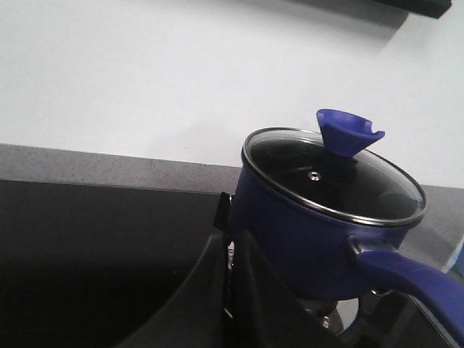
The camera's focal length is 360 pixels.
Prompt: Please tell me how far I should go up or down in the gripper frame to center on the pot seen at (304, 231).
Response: 7.5 cm down

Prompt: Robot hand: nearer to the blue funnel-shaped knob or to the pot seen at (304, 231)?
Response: the pot

